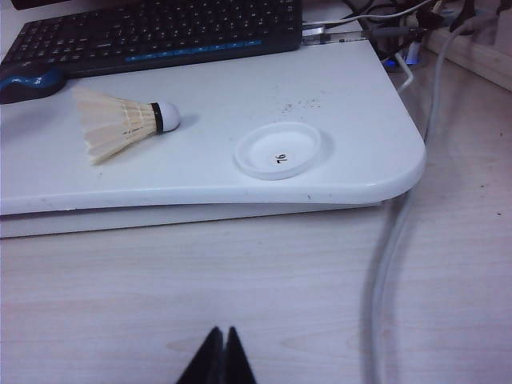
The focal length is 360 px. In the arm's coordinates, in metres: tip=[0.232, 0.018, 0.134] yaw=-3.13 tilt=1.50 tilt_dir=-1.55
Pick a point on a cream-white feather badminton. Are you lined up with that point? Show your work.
Cream-white feather badminton: at (121, 122)
Where the gripper would land if lowered straight down: below the picture
Error right in the picture ≈ -0.124 m
Error up in the picture ≈ 0.237 m
Picture right, in the arm's axes = (cos(yaw), sin(yaw)) = (cos(-3.13), sin(-3.13)) = (-1.000, -0.012)
Picture up, in the arm's axes = (-sin(yaw), cos(yaw)) = (0.012, -1.000)
Move = error right * picture right + error up * picture up = -0.124 * (-1.000, -0.012) + 0.237 * (0.012, -1.000) = (0.127, -0.236) m
New position = tip + move = (0.232, 0.018) + (0.127, -0.236) = (0.359, -0.218) m
Length of the move = sqrt(0.127^2 + (-0.236)^2) = 0.268 m
Lined up (within 0.02 m)? 0.268 >= 0.02, so no
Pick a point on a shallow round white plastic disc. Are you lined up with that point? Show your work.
Shallow round white plastic disc: at (279, 149)
Where the gripper would land if lowered straight down: below the picture
Error right in the picture ≈ 0.011 m
Error up in the picture ≈ 0.203 m
Picture right, in the arm's axes = (cos(yaw), sin(yaw)) = (cos(-3.13), sin(-3.13)) = (-1.000, -0.012)
Picture up, in the arm's axes = (-sin(yaw), cos(yaw)) = (0.012, -1.000)
Move = error right * picture right + error up * picture up = 0.011 * (-1.000, -0.012) + 0.203 * (0.012, -1.000) = (-0.009, -0.203) m
New position = tip + move = (0.232, 0.018) + (-0.009, -0.203) = (0.223, -0.185) m
Length of the move = sqrt((-0.009)^2 + (-0.203)^2) = 0.203 m
Lined up (within 0.02 m)? 0.203 >= 0.02, so no
